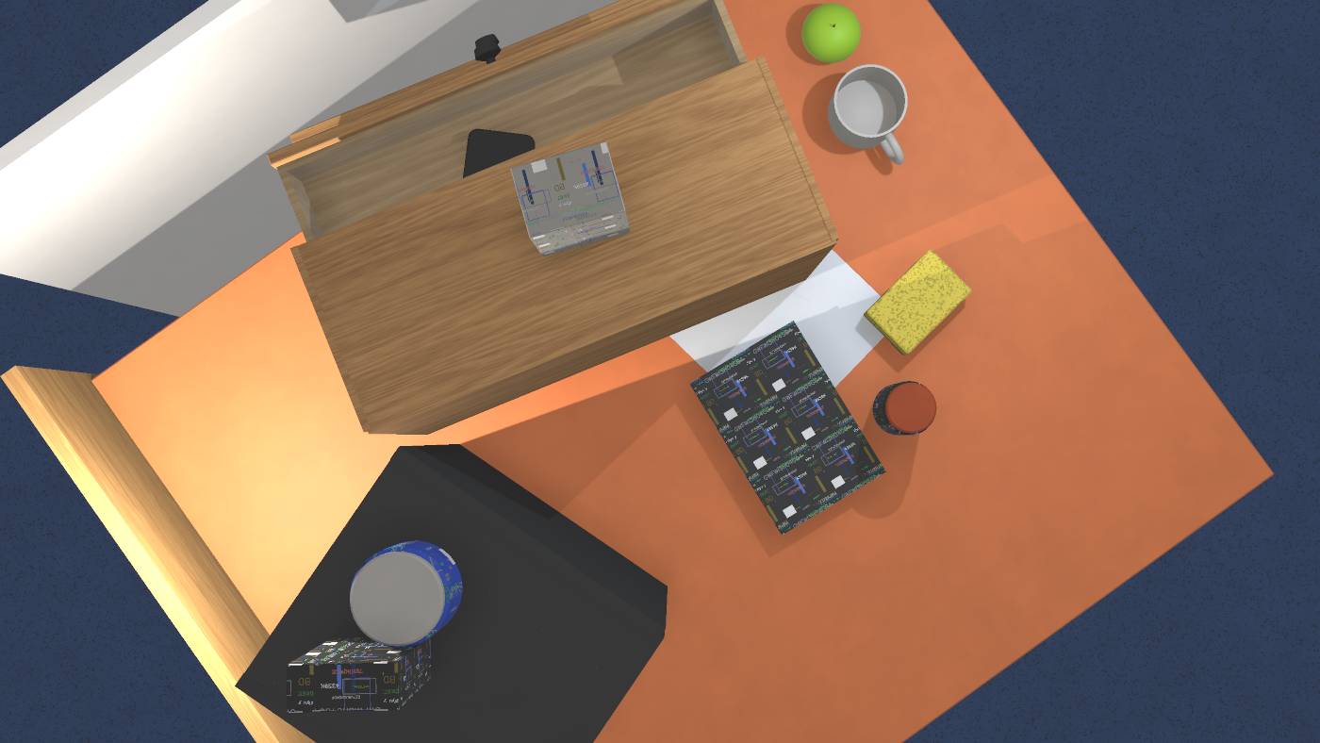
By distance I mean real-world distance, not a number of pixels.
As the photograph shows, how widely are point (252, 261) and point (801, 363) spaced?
3.837ft

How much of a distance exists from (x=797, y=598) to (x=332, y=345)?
0.69 metres

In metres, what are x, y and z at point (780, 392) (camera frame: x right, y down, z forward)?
(0.143, 0.025, 2.002)

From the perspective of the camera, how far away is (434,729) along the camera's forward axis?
1.58m

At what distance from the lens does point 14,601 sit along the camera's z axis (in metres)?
2.98

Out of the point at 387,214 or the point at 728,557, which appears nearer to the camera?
the point at 387,214

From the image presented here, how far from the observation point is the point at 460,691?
1577mm

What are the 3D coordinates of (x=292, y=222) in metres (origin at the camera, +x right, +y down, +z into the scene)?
(-0.597, -0.243, 2.731)

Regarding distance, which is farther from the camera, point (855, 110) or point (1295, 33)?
point (1295, 33)

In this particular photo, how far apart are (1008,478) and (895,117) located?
0.46 meters

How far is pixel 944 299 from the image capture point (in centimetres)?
199.6

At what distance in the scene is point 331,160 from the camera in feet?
5.59

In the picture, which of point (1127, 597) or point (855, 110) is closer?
point (855, 110)

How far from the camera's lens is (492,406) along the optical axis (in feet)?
6.59

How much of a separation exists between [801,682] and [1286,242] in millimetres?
1476

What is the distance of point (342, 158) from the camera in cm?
171.7

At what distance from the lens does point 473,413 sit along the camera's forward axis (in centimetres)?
198.7
